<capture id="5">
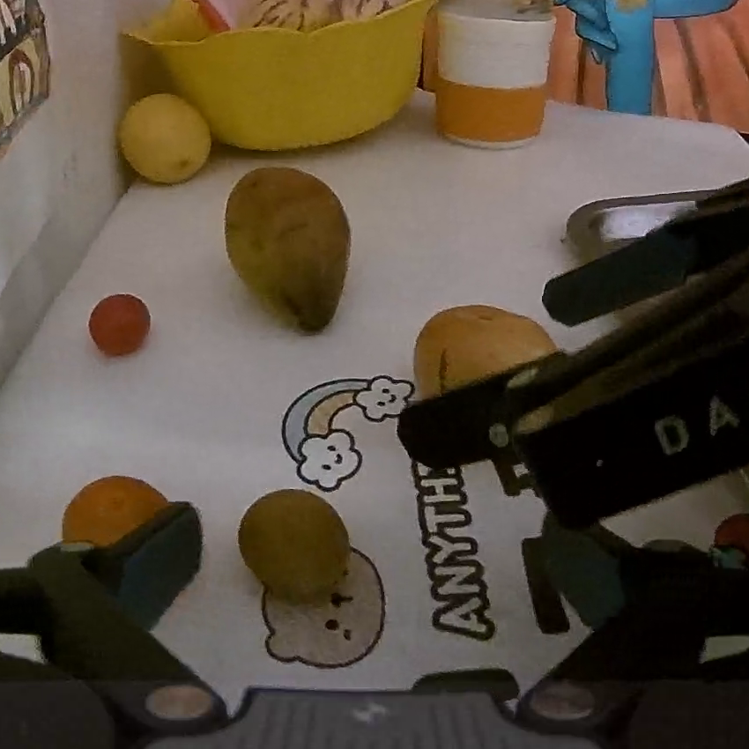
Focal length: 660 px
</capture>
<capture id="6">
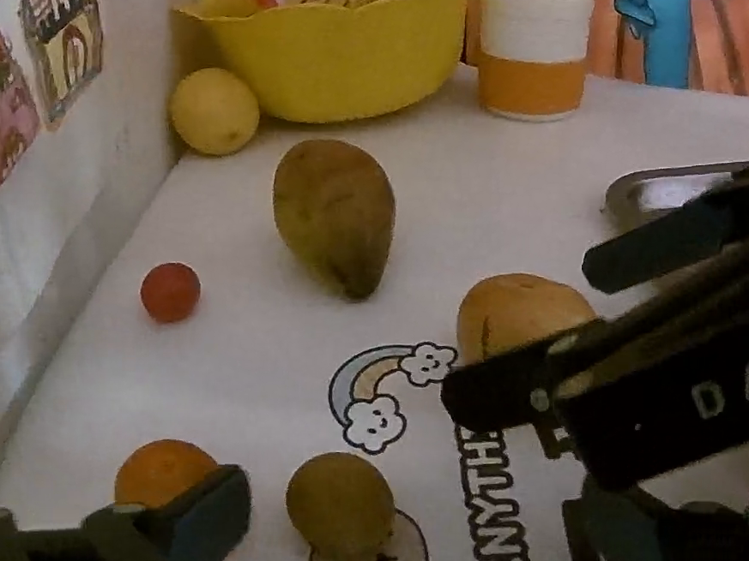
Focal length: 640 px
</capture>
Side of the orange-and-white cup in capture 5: right.
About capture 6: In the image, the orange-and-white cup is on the right.
